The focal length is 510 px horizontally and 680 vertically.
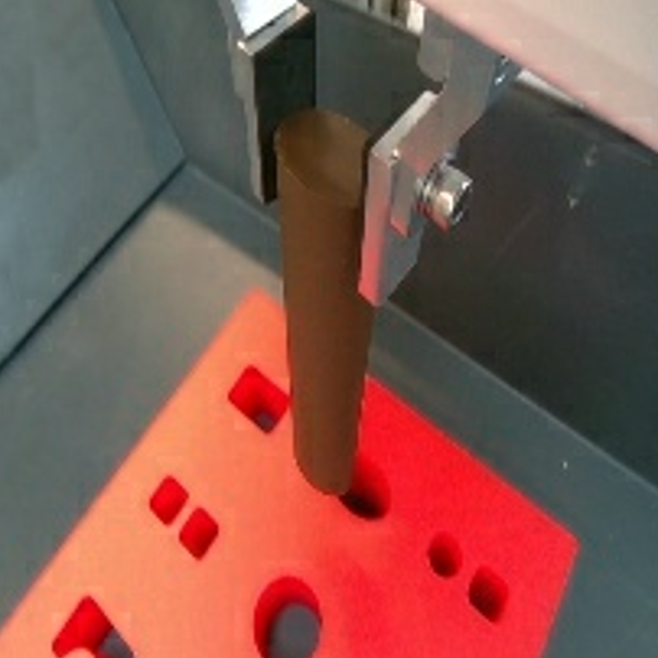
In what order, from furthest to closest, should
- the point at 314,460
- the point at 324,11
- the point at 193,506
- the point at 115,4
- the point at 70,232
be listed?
the point at 115,4 → the point at 70,232 → the point at 324,11 → the point at 193,506 → the point at 314,460

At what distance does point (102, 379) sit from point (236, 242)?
13.9 cm

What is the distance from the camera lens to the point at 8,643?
0.848ft

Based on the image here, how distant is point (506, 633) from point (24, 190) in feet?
1.372

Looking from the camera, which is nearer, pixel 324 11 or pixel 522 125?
pixel 522 125

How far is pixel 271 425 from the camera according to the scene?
1.152ft

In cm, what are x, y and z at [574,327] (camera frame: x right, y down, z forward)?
(15.3, -0.1, 32.4)

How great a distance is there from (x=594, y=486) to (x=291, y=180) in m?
0.296

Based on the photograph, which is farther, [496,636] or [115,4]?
[115,4]

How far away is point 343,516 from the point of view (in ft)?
0.936

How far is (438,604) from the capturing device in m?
0.264

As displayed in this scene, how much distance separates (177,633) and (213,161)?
0.309 meters

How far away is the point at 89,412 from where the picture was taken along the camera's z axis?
1.211 ft

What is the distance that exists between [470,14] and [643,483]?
1.130 ft

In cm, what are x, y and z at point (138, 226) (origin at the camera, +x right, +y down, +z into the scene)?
(-17.2, -6.9, 44.9)

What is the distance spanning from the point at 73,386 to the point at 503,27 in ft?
1.263

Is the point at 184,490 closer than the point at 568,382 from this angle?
Yes

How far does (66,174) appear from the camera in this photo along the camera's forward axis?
42.0cm

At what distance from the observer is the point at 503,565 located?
27.2cm

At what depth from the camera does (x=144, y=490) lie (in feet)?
0.960

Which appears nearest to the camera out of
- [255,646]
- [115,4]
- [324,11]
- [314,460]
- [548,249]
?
[314,460]

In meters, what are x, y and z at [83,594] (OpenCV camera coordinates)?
(-0.134, 0.109, 0.269)

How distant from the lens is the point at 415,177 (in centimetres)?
11.3
